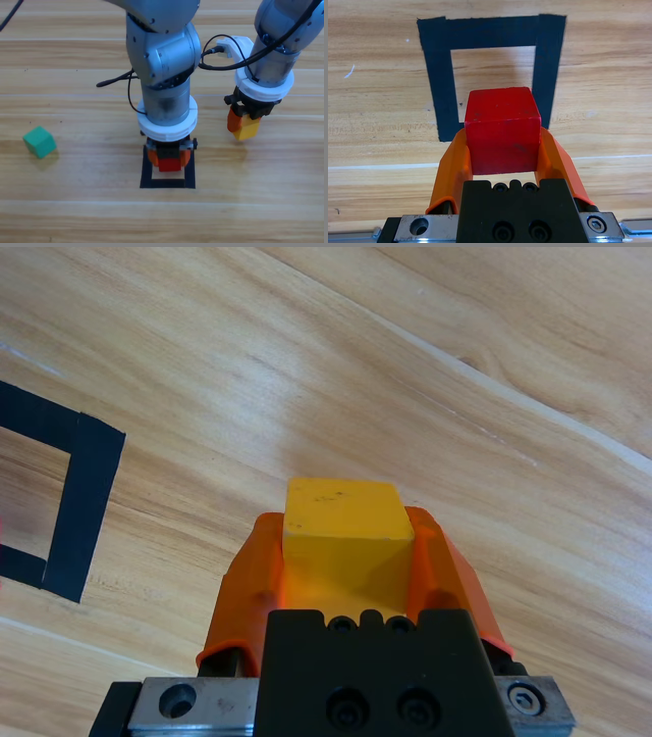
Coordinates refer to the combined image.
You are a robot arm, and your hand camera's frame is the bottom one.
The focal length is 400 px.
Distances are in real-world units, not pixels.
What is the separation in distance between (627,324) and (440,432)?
7.9cm

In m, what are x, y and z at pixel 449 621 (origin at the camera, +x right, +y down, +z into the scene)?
(0.025, 0.024, 0.080)

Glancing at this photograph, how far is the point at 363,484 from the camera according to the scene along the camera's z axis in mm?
145

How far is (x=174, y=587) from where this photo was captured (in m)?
0.20

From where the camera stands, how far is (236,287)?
14.6 cm

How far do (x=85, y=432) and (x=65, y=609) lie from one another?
103 mm

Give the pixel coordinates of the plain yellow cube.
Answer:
(346, 538)

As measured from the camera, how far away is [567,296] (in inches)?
5.78

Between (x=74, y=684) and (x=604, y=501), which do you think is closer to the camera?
(x=604, y=501)

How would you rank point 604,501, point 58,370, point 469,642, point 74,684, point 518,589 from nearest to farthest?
point 469,642, point 58,370, point 604,501, point 518,589, point 74,684

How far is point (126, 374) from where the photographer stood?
0.522 ft

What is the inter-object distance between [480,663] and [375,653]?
19 mm

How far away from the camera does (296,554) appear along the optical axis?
122 millimetres

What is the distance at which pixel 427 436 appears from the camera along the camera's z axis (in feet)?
0.56

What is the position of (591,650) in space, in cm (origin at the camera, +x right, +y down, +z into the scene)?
(15.0, 8.4, 22.3)

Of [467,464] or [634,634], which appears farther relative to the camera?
[634,634]

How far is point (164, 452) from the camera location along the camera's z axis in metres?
0.17

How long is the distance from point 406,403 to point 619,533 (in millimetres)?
125
